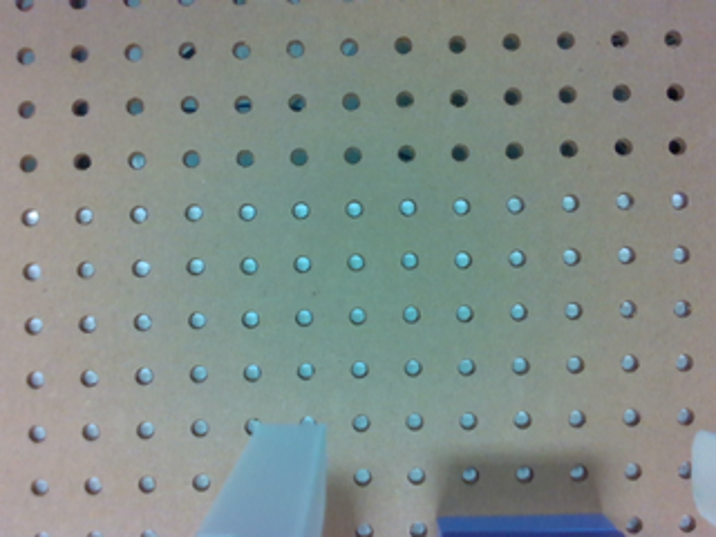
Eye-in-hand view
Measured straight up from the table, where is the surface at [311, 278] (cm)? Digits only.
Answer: 0.0
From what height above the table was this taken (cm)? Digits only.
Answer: 32.6
